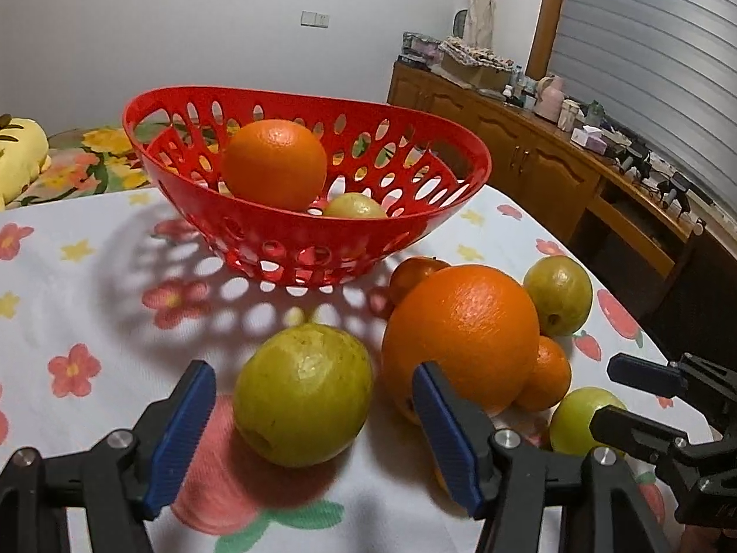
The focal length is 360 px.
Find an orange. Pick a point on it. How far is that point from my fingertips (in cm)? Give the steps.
Where the fingertips would meet: pixel (314, 366), depth ≈ 13.1 cm
Orange: pixel (272, 162), depth ≈ 24.8 cm
Ahead = object depth − fingertip depth = 24.8 − 13.1 = 11.7 cm
Right of the fingertips ≈ -3.0 cm
Down from the fingertips ≈ -11.3 cm
Distance = √(ahead² + right² + down²) = √(11.7² + (-3.0)² + (-11.3)²) = 16.5 cm
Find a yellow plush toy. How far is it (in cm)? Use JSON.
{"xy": [19, 162], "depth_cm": 65.1}
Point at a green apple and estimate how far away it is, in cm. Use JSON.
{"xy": [571, 437], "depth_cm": 13.9}
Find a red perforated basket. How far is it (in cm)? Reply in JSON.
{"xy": [395, 154], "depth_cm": 30.4}
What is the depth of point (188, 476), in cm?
13.5
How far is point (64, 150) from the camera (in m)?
0.909
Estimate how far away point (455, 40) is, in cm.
151.8
